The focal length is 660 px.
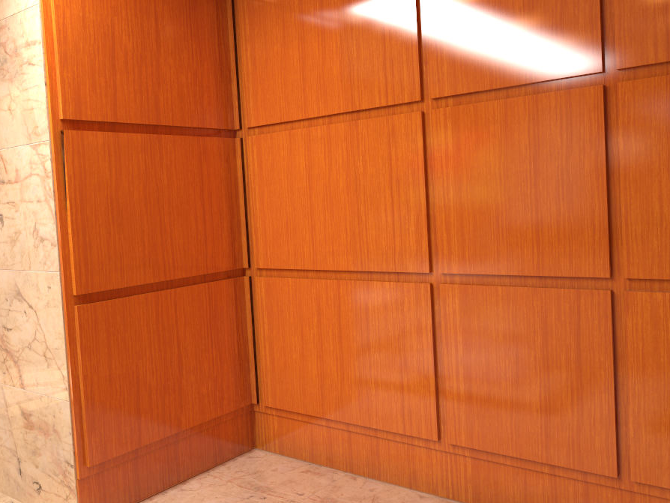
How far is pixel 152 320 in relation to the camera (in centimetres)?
335

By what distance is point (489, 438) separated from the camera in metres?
3.01

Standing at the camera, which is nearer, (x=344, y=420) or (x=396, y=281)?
(x=396, y=281)

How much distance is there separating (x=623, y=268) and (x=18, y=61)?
2.80 meters

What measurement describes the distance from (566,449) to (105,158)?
2.43 m

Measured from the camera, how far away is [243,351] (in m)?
3.86

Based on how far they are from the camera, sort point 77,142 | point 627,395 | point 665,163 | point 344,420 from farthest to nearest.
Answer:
point 344,420, point 77,142, point 627,395, point 665,163

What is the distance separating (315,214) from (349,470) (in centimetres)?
137

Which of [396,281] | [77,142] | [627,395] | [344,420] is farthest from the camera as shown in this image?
[344,420]

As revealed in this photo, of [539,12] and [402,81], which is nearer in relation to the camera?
[539,12]

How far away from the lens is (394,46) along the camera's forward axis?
310 centimetres

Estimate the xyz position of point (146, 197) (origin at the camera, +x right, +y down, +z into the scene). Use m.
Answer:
(-0.95, -0.27, 3.31)

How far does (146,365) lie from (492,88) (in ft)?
6.92

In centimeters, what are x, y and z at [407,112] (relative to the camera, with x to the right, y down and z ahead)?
(34, -66, 312)

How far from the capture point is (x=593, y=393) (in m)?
2.71

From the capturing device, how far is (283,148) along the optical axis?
11.7ft

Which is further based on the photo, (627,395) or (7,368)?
(7,368)

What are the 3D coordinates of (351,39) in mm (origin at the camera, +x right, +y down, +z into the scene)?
(83, -1045, 3245)

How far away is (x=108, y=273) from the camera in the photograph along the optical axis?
314cm

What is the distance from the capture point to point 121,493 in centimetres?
326

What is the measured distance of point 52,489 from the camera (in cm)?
321

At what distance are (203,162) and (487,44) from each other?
1.63 metres

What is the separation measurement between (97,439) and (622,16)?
2877mm
